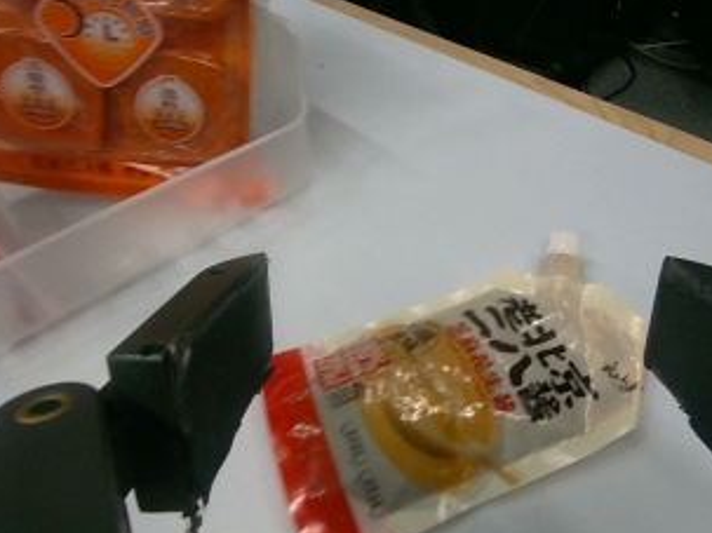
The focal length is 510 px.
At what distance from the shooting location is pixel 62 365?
0.253m

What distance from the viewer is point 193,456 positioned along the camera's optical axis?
0.071 meters

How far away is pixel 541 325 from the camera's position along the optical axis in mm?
220

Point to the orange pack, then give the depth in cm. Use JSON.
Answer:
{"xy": [111, 76], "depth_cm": 29.0}

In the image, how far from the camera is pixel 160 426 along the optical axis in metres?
0.069

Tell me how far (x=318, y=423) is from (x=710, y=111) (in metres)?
1.627

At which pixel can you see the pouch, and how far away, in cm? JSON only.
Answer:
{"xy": [464, 405], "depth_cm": 19.2}

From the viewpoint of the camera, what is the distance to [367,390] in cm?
20.1

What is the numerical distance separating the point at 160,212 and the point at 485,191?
0.588 feet

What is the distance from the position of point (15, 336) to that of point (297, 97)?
0.184 meters

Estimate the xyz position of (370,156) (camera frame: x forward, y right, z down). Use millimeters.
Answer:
(340, 10, -73)

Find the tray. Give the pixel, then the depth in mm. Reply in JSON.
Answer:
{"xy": [203, 181], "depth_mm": 267}

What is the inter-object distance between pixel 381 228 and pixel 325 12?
12.93 inches

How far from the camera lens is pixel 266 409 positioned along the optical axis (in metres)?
0.208

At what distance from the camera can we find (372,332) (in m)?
0.233

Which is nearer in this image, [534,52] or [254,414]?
[254,414]

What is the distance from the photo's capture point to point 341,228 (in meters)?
0.295

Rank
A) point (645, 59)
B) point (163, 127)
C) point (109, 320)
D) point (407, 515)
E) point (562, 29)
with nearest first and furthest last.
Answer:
point (407, 515) < point (109, 320) < point (163, 127) < point (562, 29) < point (645, 59)

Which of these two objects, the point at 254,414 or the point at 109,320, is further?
the point at 109,320

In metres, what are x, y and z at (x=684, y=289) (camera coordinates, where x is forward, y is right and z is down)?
(0.080, 0.055, 0.004)
